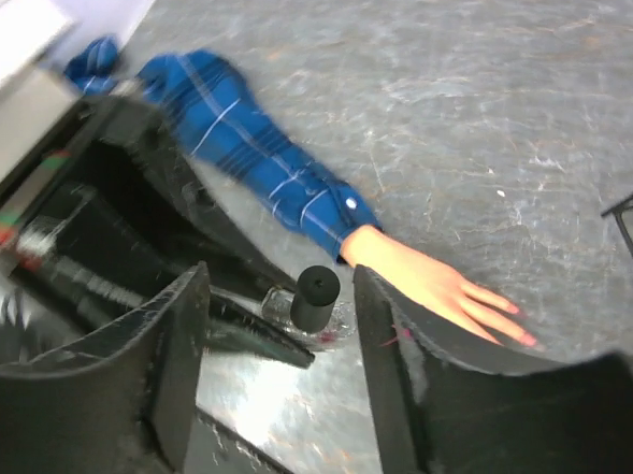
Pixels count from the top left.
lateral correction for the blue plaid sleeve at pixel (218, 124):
79 mm to the left.
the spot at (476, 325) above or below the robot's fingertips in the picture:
Below.
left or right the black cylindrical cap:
Right.
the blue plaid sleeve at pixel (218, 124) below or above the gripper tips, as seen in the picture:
Above.
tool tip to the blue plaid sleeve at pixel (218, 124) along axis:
336 mm.
